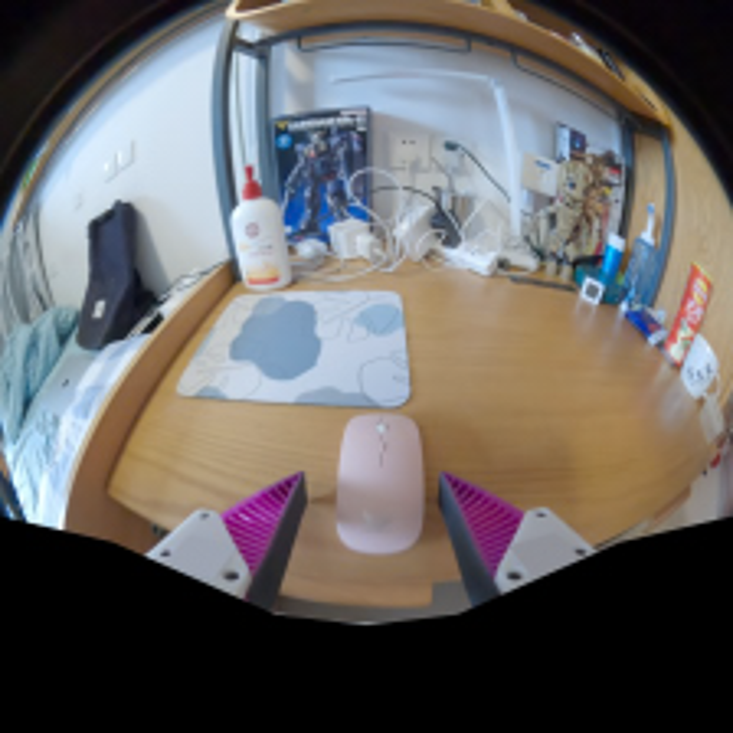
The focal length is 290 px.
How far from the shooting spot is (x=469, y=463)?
21.6 centimetres

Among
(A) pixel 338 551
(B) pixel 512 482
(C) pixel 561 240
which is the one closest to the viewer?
(A) pixel 338 551

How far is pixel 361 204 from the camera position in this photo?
504 millimetres

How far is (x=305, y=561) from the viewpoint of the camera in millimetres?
162

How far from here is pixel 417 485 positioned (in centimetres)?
18.0

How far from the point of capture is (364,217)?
52.3 centimetres

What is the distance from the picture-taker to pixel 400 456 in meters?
0.196

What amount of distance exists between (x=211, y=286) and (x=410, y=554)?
458mm

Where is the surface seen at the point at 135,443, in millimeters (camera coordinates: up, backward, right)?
(-85, -225, -253)

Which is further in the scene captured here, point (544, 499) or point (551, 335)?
point (551, 335)

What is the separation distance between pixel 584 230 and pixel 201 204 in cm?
96.2

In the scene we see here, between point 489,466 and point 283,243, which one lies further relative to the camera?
point 283,243

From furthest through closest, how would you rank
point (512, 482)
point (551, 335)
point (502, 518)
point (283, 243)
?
point (283, 243) > point (551, 335) > point (512, 482) > point (502, 518)

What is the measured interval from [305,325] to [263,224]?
0.169 metres

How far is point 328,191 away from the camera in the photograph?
488 millimetres

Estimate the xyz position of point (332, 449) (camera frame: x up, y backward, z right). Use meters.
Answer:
(-0.071, -0.232, -0.029)

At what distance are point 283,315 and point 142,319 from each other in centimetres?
64.2

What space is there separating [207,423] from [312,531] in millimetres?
152

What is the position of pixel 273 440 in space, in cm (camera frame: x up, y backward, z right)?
(-6.6, -23.9, -8.3)

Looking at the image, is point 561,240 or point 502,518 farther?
point 561,240

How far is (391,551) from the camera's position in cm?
15.7

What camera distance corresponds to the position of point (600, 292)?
39.9 cm

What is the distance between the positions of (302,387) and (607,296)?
60.2 cm
